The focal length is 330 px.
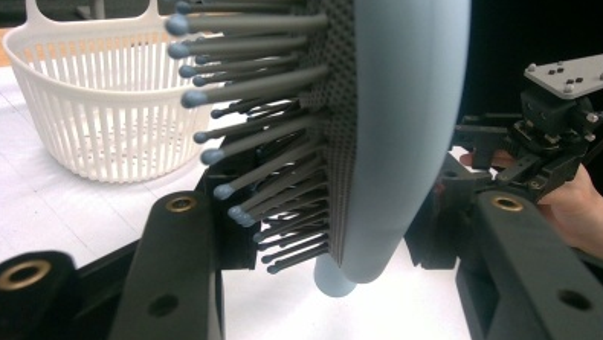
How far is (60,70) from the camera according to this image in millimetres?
251

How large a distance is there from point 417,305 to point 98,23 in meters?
0.345

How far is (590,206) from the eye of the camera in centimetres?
29.0

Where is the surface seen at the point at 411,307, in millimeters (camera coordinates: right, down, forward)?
(96, 119, 284)

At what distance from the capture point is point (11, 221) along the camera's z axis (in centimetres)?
22.4

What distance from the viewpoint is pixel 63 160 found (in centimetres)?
25.2

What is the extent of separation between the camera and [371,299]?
276 millimetres

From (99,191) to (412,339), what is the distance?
275 millimetres

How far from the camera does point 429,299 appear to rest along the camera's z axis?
0.296 m

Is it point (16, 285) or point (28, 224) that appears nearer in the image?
point (16, 285)

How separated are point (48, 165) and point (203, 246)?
10.44 inches

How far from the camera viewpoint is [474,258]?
7.8 cm

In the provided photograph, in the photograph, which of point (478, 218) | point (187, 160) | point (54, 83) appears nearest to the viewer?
point (478, 218)

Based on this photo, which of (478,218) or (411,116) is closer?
(411,116)

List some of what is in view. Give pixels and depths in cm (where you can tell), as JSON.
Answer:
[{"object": "basket", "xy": [92, 104], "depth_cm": 20.5}, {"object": "bristles", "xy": [245, 133]}]

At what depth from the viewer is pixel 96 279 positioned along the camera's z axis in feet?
0.224

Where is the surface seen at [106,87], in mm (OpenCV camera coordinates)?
(-168, -71, 288)

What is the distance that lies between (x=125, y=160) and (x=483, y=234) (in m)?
0.248
